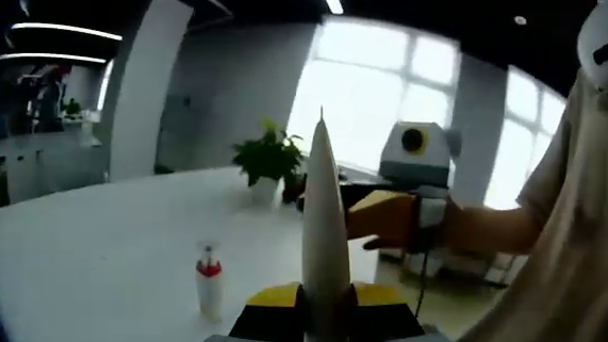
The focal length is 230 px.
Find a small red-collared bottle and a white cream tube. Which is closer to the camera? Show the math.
Small red-collared bottle: at (209, 285), depth ~ 32.3 cm
White cream tube: at (324, 267), depth ~ 9.7 cm
Compare the depths: 9.7 < 32.3
Closer: white cream tube
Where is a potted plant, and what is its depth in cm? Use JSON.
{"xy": [267, 163], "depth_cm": 101.6}
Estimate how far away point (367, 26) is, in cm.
206.1
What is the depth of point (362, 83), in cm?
221.4
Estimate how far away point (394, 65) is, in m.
2.083
